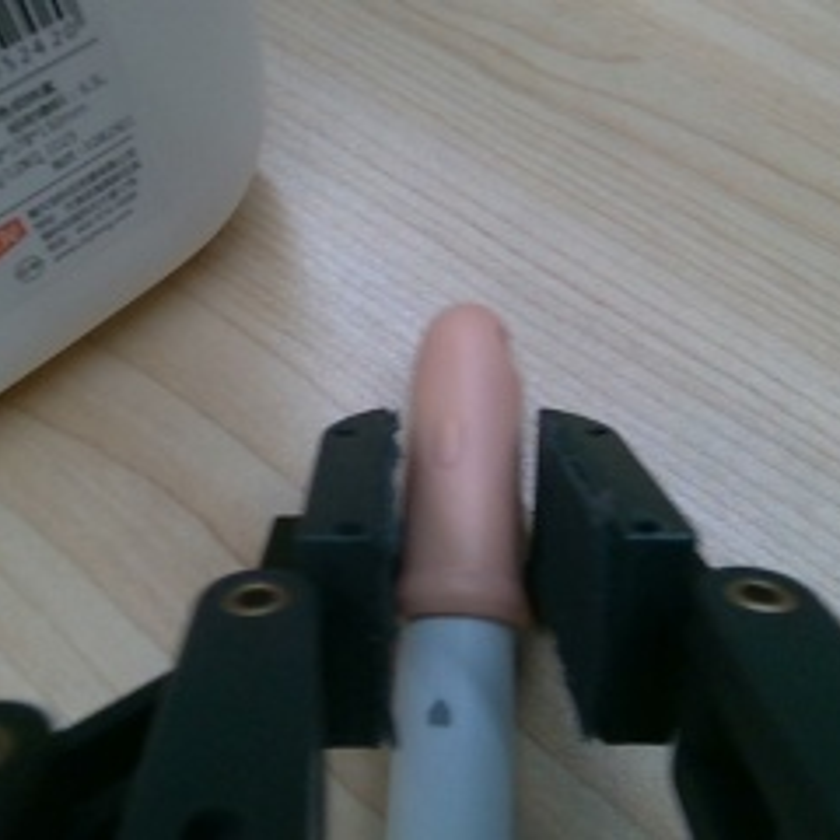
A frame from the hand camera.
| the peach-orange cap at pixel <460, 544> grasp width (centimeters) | 1.3 |
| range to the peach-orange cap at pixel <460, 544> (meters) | 0.085 |
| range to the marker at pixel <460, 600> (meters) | 0.082 |
